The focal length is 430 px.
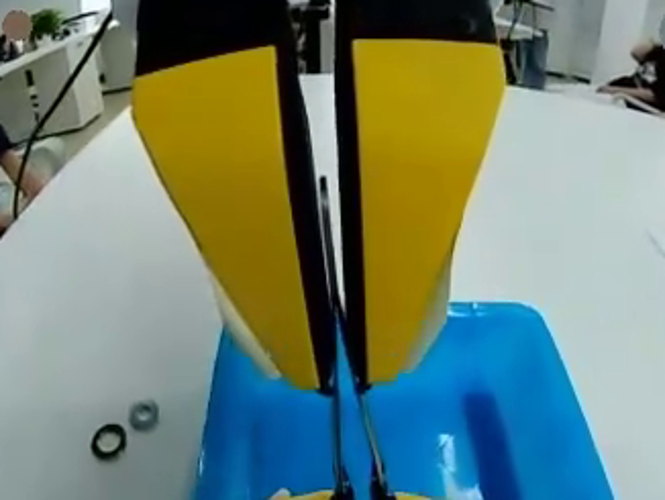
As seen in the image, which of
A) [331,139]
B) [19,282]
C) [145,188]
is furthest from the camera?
[331,139]

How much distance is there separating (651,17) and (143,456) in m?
4.37

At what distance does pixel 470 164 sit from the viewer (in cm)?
5.4

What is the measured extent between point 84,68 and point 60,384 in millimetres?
3584

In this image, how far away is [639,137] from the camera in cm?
51.9

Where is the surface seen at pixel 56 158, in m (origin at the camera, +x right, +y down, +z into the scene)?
(-0.688, -0.246, 0.899)

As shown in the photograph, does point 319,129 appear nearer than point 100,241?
No

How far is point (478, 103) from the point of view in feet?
0.17

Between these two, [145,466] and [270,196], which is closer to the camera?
[270,196]

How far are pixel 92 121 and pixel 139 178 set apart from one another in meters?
3.40

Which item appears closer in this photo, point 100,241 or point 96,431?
point 96,431

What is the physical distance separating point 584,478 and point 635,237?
274 millimetres

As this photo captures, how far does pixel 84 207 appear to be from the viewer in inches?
13.29

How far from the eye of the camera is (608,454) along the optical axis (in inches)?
5.96

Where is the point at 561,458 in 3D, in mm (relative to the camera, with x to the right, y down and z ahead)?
(76, 68, 116)

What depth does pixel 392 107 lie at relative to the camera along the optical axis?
5.3 cm

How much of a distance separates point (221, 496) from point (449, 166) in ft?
0.39

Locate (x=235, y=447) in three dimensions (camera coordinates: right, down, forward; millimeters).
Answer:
(-35, 68, 137)

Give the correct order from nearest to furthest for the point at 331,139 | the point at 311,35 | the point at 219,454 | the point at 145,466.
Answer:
the point at 219,454
the point at 145,466
the point at 331,139
the point at 311,35

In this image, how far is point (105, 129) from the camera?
19.94 inches

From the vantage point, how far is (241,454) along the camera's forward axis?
0.471 feet

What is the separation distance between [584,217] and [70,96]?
11.680 ft

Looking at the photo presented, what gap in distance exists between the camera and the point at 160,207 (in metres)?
0.33
